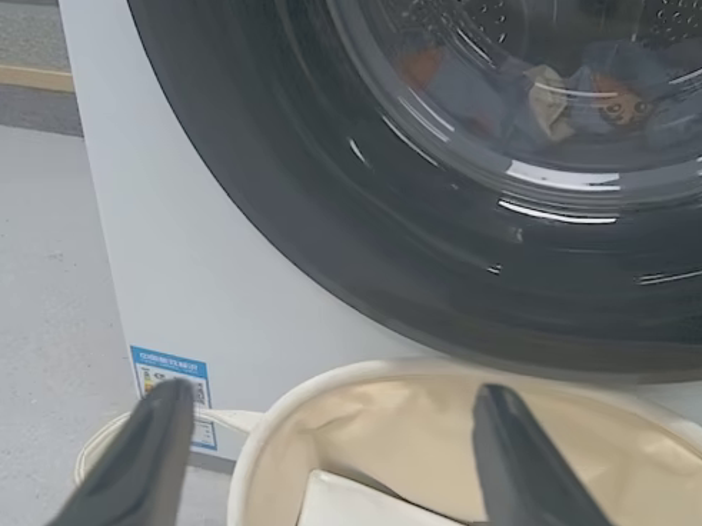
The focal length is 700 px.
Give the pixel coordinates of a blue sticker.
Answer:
(166, 368)

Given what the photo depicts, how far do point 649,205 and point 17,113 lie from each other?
1.233 m

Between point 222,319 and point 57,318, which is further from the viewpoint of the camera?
point 57,318

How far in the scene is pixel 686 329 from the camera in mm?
385

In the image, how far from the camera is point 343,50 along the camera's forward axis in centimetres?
41.7

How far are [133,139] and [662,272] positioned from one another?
0.333 m

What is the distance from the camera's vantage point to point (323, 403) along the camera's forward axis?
0.460 metres

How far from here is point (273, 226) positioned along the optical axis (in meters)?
0.435

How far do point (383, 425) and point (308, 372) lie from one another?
78 mm

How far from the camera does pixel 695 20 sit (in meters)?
0.408

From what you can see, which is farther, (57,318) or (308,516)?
(57,318)

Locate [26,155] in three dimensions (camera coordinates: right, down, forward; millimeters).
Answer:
(-556, -182, 1244)

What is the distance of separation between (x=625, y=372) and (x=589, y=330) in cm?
3.9

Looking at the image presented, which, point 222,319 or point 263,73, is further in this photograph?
point 222,319

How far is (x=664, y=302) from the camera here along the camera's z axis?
0.384 meters

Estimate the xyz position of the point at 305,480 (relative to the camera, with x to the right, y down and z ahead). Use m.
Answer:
(-0.032, 0.154, 0.476)

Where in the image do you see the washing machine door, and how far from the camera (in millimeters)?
(245,113), 406 millimeters

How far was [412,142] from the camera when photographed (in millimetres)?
428

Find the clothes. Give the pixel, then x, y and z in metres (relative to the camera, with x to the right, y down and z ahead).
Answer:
(586,100), at (0.152, -0.103, 0.469)

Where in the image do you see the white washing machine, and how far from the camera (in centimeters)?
(159,256), 51.4 centimeters

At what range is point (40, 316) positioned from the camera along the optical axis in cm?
85.7
